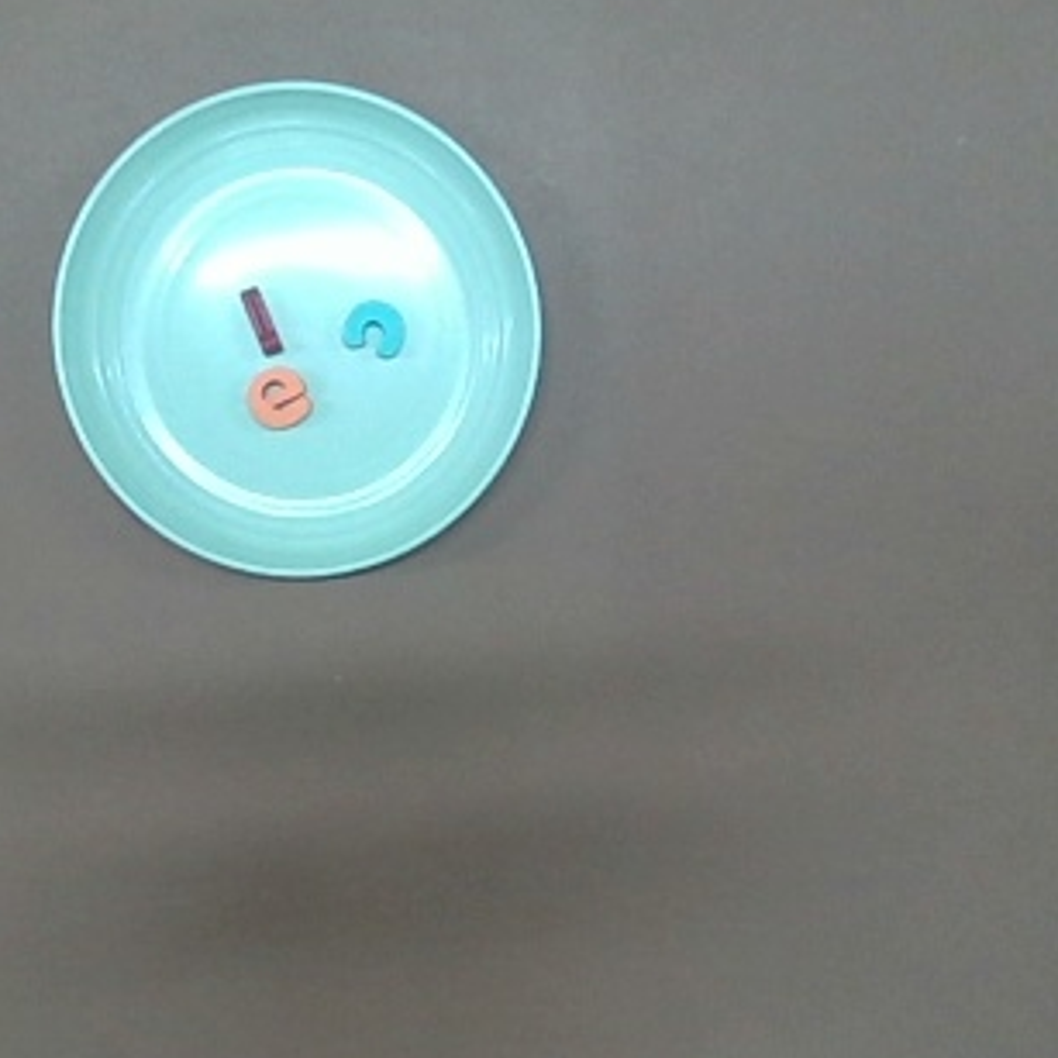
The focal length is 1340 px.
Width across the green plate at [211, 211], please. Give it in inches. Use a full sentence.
Width-wise, the green plate at [211, 211] comes in at 7.8 in.
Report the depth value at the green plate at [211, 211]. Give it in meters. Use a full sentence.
Looking through the camera, the green plate at [211, 211] is about 0.552 m away.
